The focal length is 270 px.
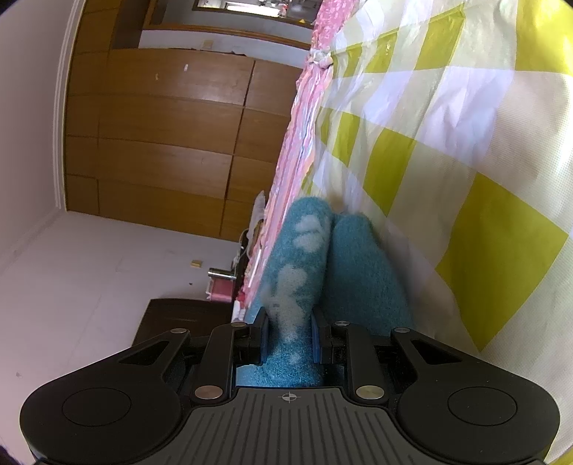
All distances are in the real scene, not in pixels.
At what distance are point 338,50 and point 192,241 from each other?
7.821 ft

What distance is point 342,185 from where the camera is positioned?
254mm

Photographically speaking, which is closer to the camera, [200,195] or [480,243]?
[480,243]

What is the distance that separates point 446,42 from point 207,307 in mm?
1773

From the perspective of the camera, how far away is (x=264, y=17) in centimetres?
290.0

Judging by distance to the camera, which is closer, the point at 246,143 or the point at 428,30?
the point at 428,30

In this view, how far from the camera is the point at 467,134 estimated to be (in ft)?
0.324

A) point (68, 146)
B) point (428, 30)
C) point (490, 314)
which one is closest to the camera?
point (490, 314)

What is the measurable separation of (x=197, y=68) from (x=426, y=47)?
221.3cm

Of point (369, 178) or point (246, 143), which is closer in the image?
point (369, 178)

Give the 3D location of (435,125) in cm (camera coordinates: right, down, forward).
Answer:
(7.9, -5.8, 12.3)

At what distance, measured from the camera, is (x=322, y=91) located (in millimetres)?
437

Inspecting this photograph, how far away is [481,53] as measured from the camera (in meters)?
0.085

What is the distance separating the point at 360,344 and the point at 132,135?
2546 mm

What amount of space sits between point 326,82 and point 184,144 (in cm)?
199.9

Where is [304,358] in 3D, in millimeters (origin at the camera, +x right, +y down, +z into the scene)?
(7, 50, 102)

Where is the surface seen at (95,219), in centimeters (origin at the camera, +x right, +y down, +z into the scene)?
(-194.6, -15.4, 232.1)

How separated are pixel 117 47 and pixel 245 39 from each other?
3.921 ft

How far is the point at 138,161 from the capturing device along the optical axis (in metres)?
2.154

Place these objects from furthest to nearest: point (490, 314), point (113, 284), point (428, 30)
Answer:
point (113, 284) > point (428, 30) > point (490, 314)

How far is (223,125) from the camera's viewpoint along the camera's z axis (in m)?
2.081

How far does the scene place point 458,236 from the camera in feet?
0.328

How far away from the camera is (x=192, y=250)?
2377 mm
